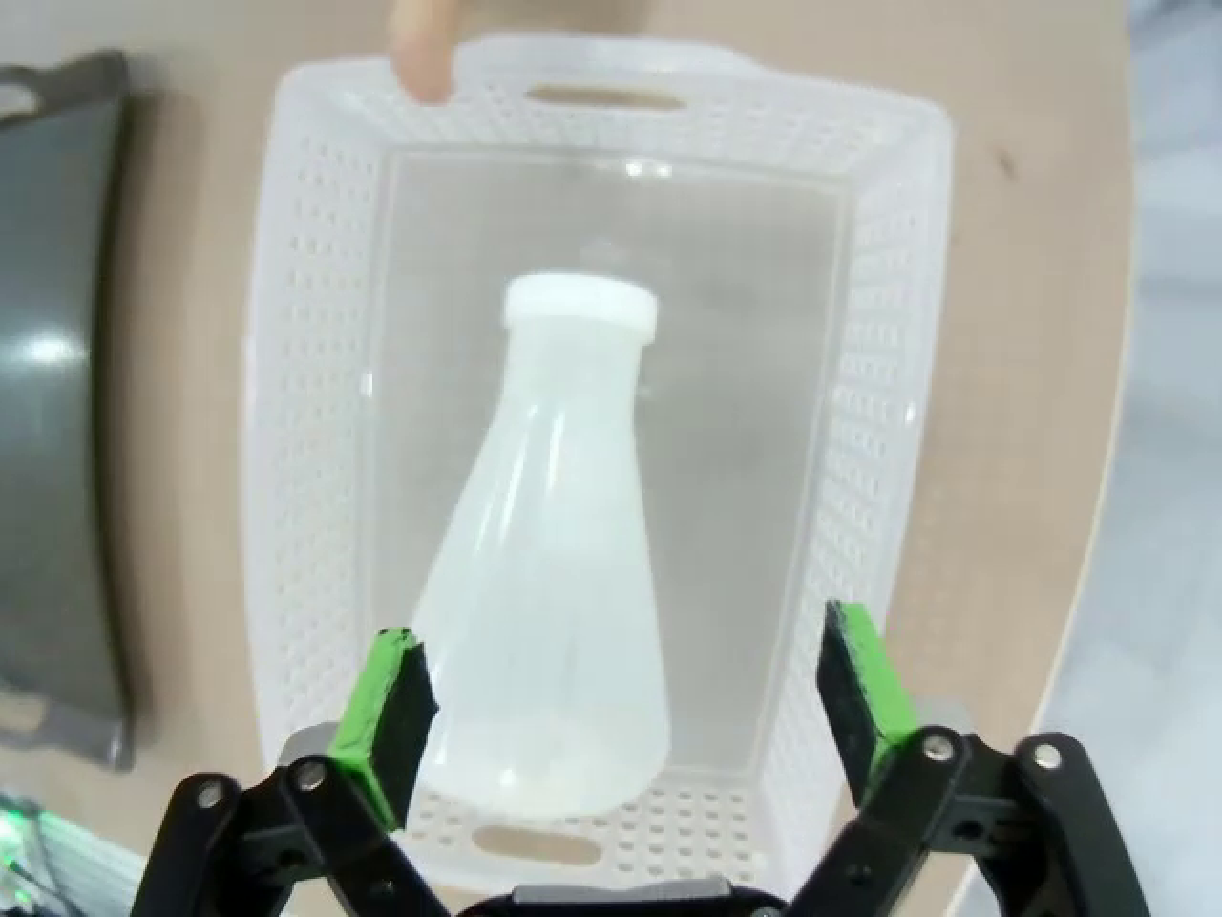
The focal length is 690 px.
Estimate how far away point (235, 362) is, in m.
0.281
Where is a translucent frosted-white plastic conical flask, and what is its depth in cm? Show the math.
Pixel: (537, 612)
Endpoints: (439, 548), (645, 542)
Apparent span = sqrt((645 - 439)**2 + (548 - 542)**2) = 206 px
Physical span ~ 6.8 cm
Distance = focal length * physical span / apparent span = 690 * 6.8 / 206 = 22.8 cm
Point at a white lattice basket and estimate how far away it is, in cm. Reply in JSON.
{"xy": [774, 201], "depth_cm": 25.4}
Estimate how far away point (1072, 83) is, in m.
0.230
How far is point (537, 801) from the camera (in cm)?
21.2
